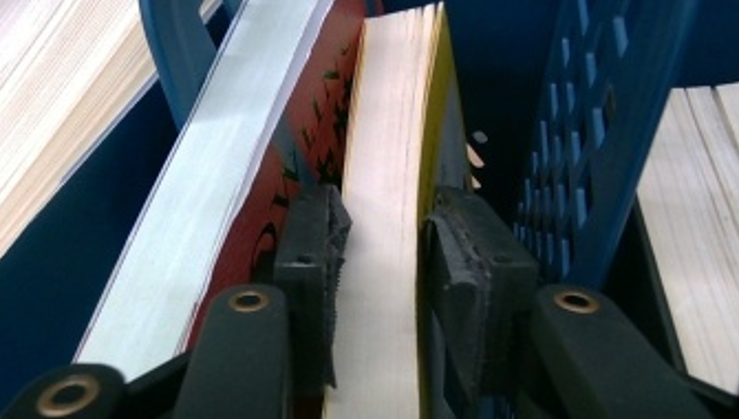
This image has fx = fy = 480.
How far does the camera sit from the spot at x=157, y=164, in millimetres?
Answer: 112 millimetres or so.
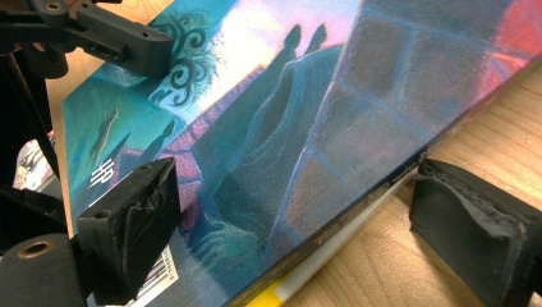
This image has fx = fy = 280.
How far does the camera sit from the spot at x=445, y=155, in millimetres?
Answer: 98 millimetres or so.
